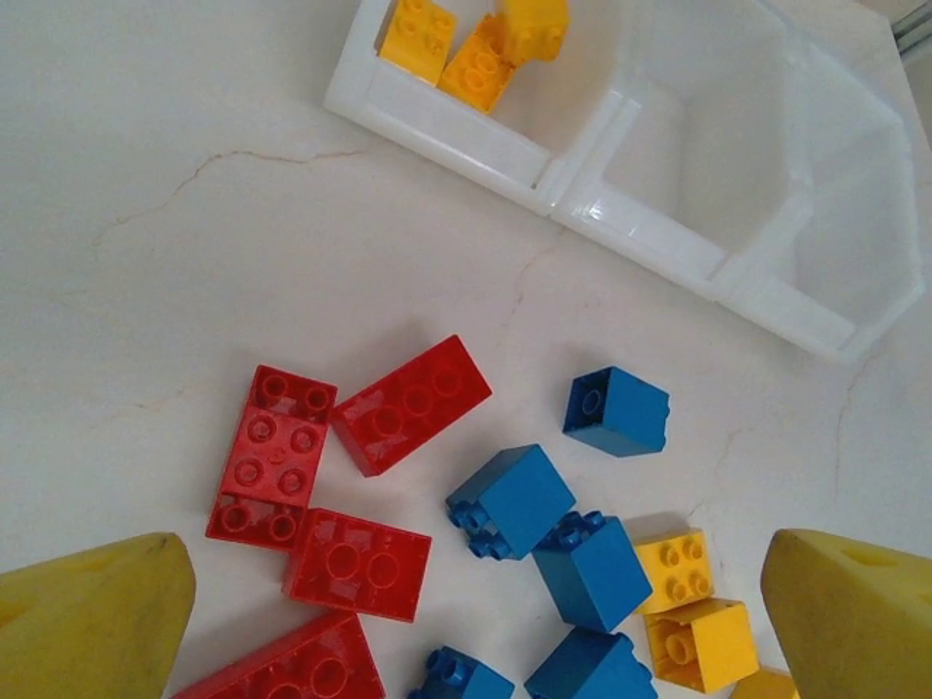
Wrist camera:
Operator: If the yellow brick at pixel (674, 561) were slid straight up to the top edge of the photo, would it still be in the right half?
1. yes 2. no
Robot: 1.
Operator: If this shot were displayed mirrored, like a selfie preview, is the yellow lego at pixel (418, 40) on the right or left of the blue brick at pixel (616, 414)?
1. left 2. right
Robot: 2.
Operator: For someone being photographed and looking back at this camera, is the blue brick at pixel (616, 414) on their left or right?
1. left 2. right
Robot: 1.
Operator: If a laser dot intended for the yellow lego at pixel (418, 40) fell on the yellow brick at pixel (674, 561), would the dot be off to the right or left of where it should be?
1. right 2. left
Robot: 1.
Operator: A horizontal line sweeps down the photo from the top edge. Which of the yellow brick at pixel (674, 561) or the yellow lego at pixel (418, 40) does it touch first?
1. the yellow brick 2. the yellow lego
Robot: 2.
